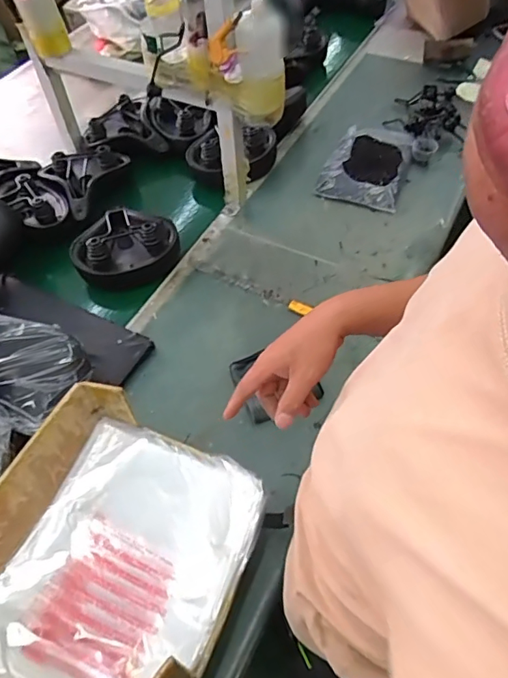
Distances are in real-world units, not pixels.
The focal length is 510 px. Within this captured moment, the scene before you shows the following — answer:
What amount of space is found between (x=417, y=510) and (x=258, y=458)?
0.67 m

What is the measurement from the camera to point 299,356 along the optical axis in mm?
561

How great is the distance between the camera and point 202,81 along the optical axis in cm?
107.0

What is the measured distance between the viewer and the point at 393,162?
130.5 centimetres

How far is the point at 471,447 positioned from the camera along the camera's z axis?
23.0 centimetres

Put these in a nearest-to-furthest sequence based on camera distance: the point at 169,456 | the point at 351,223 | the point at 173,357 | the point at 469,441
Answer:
the point at 469,441 → the point at 169,456 → the point at 173,357 → the point at 351,223

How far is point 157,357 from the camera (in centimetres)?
103.8

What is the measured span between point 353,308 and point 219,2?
690mm

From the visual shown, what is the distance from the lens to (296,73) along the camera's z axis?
59.83 inches

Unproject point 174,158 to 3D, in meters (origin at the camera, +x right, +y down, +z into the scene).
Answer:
(-0.215, -0.486, 1.367)

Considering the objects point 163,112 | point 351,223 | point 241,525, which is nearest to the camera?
point 241,525

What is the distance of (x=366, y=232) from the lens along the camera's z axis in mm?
1209

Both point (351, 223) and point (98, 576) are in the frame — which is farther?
point (351, 223)

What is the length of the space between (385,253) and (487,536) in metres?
1.02

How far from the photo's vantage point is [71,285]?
4.298 feet

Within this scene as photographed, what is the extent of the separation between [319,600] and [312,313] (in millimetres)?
303

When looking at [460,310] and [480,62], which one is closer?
[460,310]

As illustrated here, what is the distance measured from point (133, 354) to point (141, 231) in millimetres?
281

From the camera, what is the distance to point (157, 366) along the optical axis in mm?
1027

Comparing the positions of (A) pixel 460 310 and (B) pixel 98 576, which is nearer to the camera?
(A) pixel 460 310

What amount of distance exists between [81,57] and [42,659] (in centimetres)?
116.6

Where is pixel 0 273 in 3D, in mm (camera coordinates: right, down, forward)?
(-571, -147, 1140)

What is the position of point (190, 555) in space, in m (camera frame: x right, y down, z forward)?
(-0.094, 0.320, 0.750)
